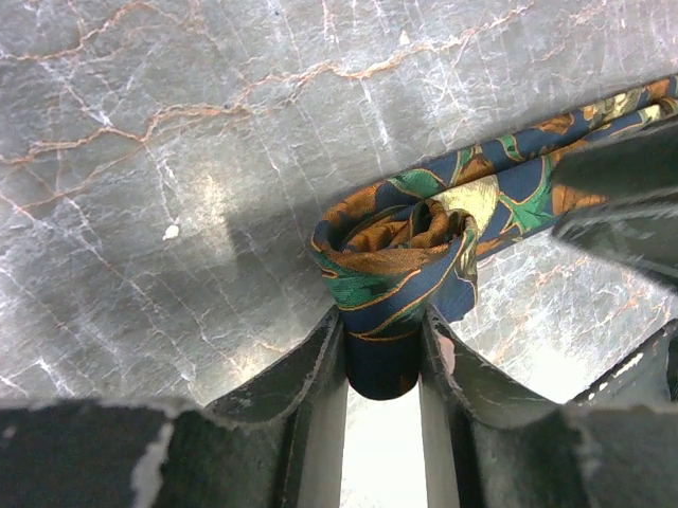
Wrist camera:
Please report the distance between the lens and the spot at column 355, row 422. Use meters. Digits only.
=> 0.183
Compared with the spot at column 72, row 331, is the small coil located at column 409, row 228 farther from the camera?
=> yep
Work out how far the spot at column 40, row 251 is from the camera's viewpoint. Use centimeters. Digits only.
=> 11.9
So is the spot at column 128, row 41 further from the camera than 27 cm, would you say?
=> nope
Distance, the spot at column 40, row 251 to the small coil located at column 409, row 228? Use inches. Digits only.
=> 3.9
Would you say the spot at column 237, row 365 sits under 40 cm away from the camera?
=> yep
